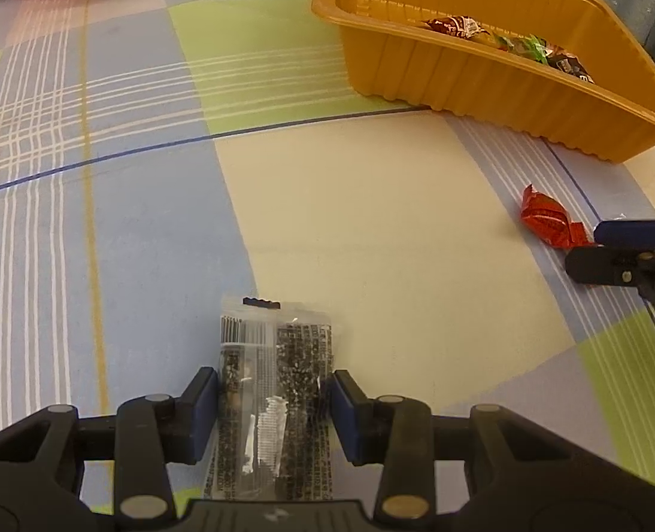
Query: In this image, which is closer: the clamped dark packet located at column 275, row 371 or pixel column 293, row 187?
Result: The clamped dark packet located at column 275, row 371
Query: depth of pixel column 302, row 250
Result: ~20.7 centimetres
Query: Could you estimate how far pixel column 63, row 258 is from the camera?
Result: ~18.6 centimetres
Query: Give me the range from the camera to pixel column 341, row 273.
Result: ~20.4 centimetres
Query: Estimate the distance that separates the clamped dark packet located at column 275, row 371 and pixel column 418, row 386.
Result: ~6.6 centimetres
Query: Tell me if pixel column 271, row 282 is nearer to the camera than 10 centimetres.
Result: No
